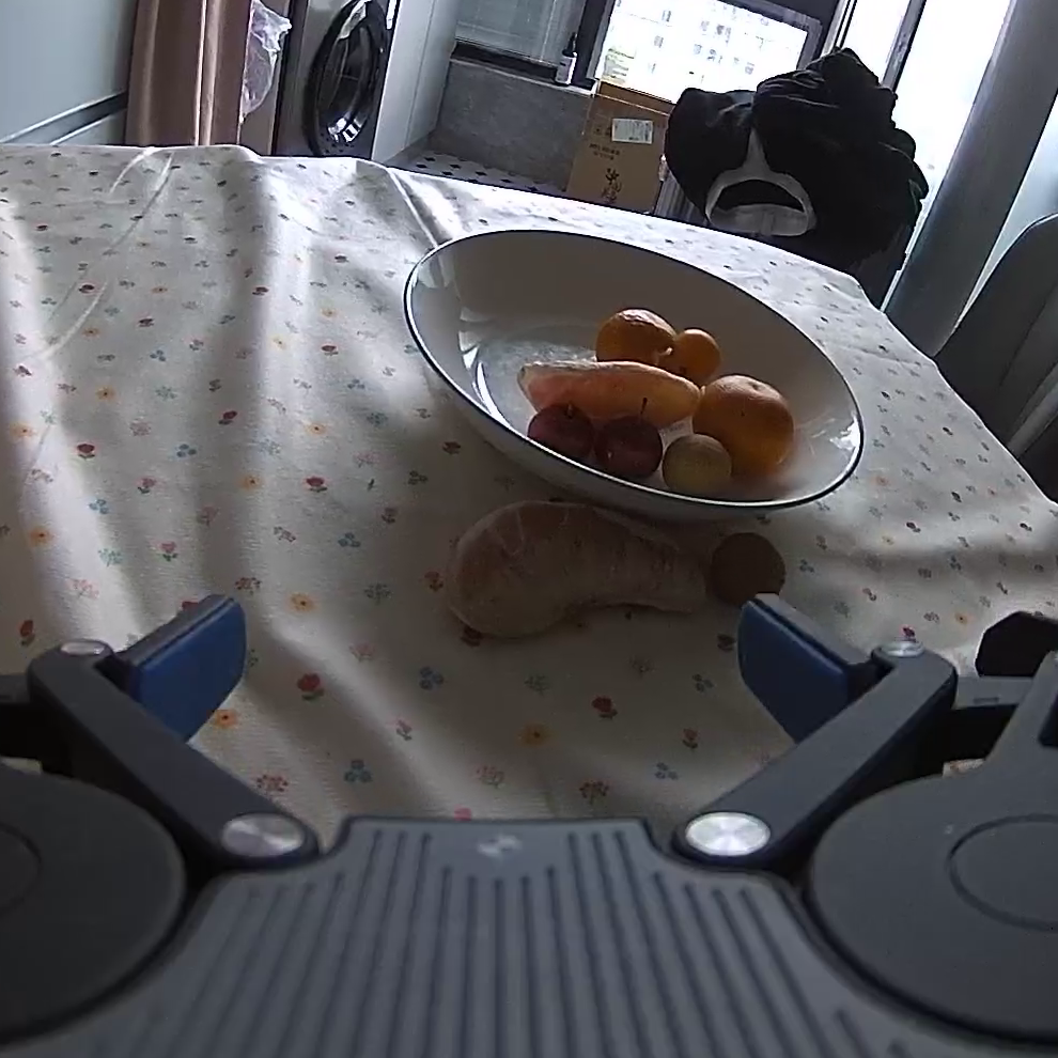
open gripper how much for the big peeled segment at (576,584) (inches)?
I'd put it at 1.4 inches.
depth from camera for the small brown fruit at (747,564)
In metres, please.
I'd estimate 0.268 metres.
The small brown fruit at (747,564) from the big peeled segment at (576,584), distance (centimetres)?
6.8 centimetres
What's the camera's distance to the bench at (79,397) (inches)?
Close to 10.8 inches.
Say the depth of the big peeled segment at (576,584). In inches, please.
It's about 9.6 inches away.
